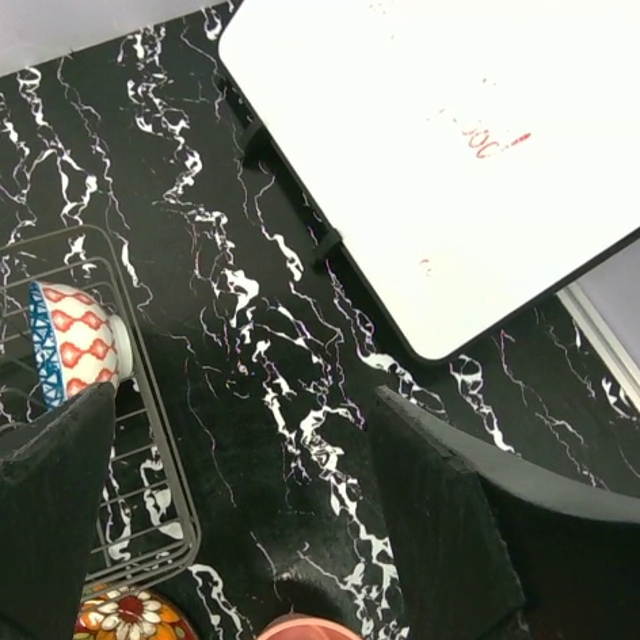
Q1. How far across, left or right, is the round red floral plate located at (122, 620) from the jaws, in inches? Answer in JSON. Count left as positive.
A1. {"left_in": 3.4}

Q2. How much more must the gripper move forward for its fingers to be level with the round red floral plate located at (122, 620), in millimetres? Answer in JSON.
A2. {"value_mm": 7}

